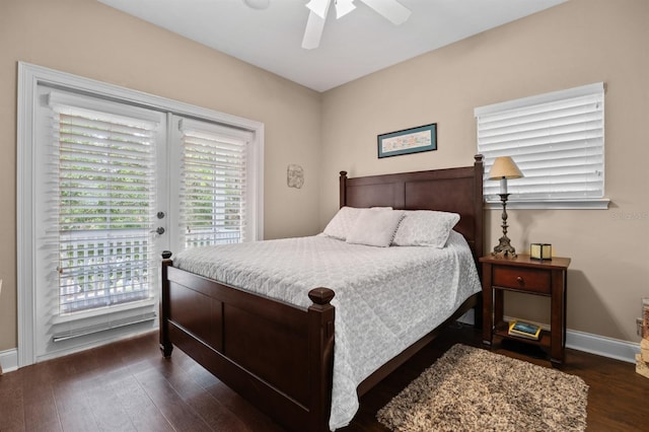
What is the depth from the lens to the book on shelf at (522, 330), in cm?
230.3
